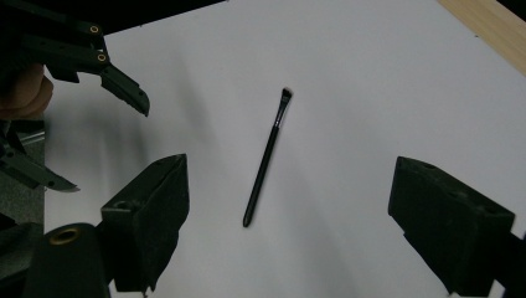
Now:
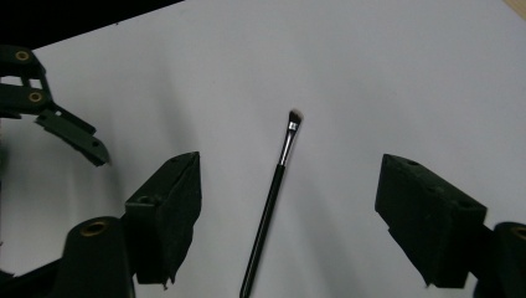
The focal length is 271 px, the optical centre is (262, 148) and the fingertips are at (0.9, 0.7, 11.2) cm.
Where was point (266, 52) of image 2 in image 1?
[263, 47]
